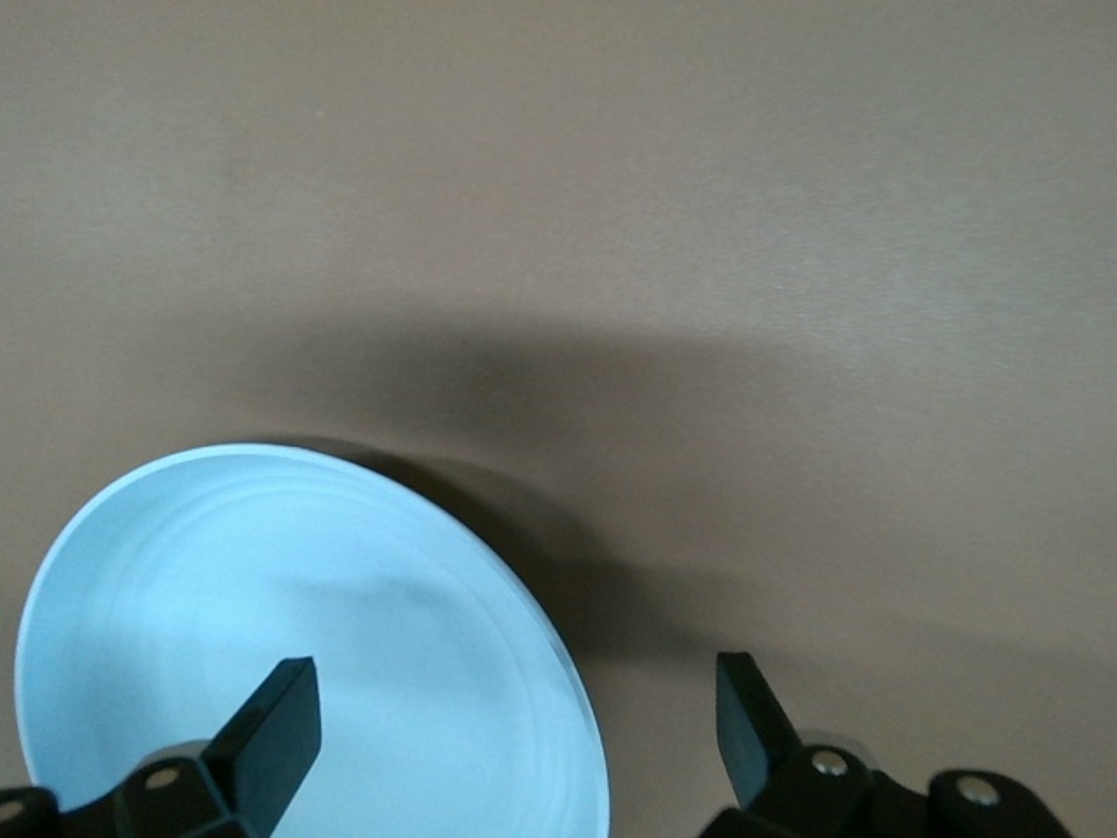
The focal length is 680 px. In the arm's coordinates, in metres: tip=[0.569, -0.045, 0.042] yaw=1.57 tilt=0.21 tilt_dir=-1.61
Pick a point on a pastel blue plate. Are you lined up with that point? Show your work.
Pastel blue plate: pixel (227, 559)
Going straight down, the gripper lands at: (542, 625)
Error right in the picture ≈ -0.111 m
Error up in the picture ≈ 0.009 m
Picture right, in the arm's axes = (cos(yaw), sin(yaw)) = (cos(1.57), sin(1.57)) = (0.001, 1.000)
Picture up, in the arm's axes = (-sin(yaw), cos(yaw)) = (-1.000, 0.001)
Move = error right * picture right + error up * picture up = -0.111 * (0.001, 1.000) + 0.009 * (-1.000, 0.001) = (-0.009, -0.111) m
Goal = tip + move = (0.569, -0.045) + (-0.009, -0.111) = (0.560, -0.156) m
Length of the move = sqrt((-0.009)^2 + (-0.111)^2) = 0.111 m
Lined up (within 0.02 m)? 0.111 >= 0.02, so no
